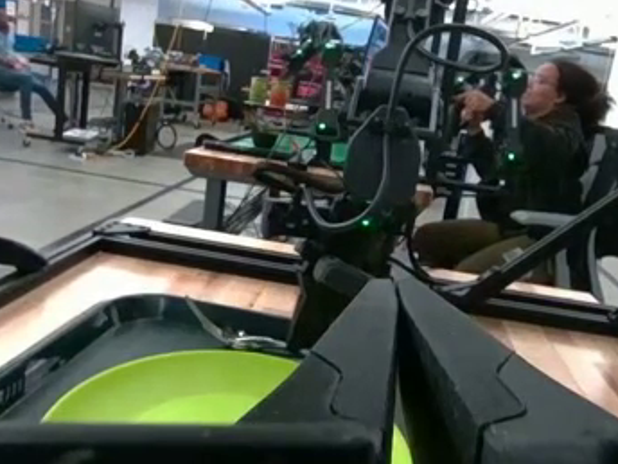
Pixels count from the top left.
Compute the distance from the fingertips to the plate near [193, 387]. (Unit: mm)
411 millimetres away.
